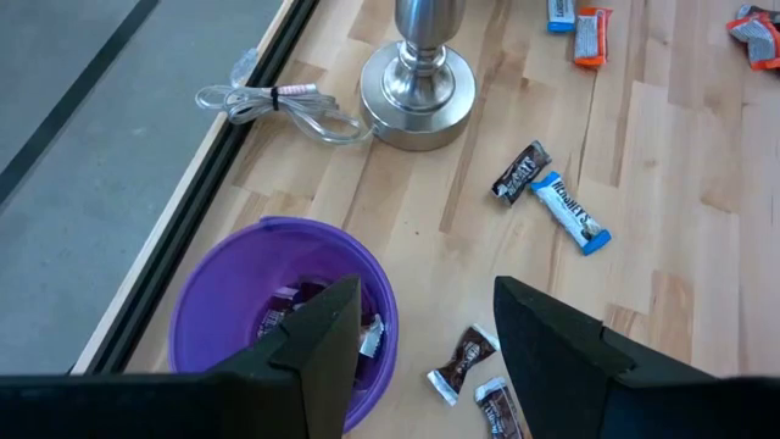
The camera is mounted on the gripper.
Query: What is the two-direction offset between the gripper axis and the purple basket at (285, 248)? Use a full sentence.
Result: It's 95 mm to the left and 69 mm down in the gripper's frame.
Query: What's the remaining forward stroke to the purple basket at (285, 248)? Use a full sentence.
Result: Along the tool axis, the purple basket sits beyond the tool tip by 188 mm.
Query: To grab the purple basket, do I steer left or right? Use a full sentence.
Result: To line up with the purple basket, the gripper must shift left.
